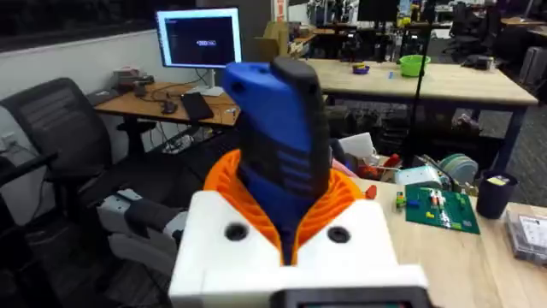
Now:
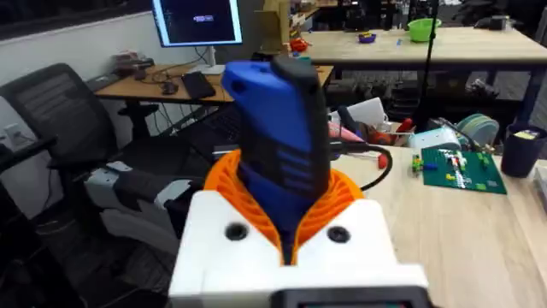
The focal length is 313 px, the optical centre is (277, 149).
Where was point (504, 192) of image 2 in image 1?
[478, 232]
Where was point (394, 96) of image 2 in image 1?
[384, 125]
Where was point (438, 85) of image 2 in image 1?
[427, 117]
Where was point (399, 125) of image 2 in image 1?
[387, 159]
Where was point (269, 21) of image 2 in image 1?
[269, 48]
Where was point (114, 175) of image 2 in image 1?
[126, 203]
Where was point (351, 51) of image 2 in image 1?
[345, 81]
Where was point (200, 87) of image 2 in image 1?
[199, 108]
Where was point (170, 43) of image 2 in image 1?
[172, 63]
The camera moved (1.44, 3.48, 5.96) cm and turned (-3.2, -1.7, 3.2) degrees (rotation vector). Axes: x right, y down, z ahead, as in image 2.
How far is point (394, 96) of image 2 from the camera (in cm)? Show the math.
Same point in image 1: (384, 125)
Lens distortion: small
Corrected for the turn = (384, 125) rotated by (3.2, 1.7, -3.2) degrees = (393, 101)
Parallax in y = 101 − 96 = 5 px, too small to triangulate
Estimated depth ≈ 274.6 cm
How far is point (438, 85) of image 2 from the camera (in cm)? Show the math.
Same point in image 1: (427, 117)
Lens distortion: small
Corrected for the turn = (427, 117) rotated by (3.2, 1.7, -3.2) degrees = (437, 90)
Parallax in y = 90 − 85 = 5 px, too small to triangulate
Estimated depth ≈ 250.5 cm
